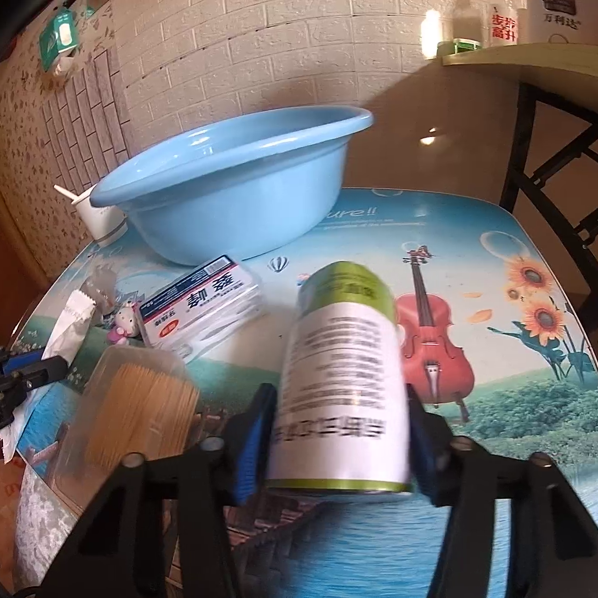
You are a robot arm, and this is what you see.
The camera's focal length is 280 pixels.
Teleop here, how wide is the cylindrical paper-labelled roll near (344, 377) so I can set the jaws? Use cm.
Somewhere near 4.4 cm.
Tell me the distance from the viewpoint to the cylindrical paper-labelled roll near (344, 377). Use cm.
8.7 cm, roughly.
